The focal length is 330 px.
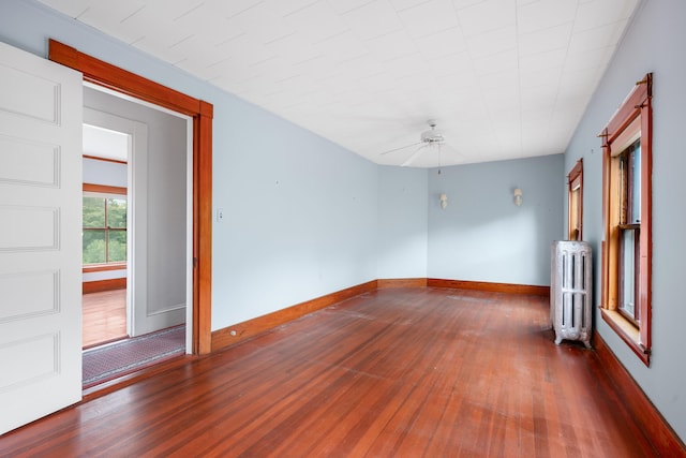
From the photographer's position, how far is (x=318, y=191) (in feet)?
16.7

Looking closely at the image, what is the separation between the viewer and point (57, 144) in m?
2.15

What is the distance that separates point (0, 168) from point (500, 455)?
10.6 ft

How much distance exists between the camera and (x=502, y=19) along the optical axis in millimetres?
2252

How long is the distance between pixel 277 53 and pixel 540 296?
6.06 m

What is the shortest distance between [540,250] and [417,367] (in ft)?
14.9

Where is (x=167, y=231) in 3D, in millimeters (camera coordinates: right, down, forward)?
(-2248, 27, 4273)

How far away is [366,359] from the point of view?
3.13m

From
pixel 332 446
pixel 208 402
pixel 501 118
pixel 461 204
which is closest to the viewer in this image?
pixel 332 446

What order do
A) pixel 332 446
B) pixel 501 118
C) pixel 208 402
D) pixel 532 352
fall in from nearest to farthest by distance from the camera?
1. pixel 332 446
2. pixel 208 402
3. pixel 532 352
4. pixel 501 118

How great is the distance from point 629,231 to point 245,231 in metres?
3.59

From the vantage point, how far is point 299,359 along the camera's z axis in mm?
3137

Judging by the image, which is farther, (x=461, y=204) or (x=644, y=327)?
(x=461, y=204)

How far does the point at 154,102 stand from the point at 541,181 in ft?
20.9

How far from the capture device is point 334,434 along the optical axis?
78.2 inches

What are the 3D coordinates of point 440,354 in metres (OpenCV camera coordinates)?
(0.95, 1.23, 3.28)

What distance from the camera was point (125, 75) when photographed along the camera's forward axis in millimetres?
2588

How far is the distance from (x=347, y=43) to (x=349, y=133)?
2364mm

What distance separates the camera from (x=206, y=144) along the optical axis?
127 inches

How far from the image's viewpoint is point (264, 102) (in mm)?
3746

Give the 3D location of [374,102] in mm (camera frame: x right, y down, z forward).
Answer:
(353, -1414, 3725)

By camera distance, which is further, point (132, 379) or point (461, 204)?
point (461, 204)

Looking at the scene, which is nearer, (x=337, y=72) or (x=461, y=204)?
(x=337, y=72)
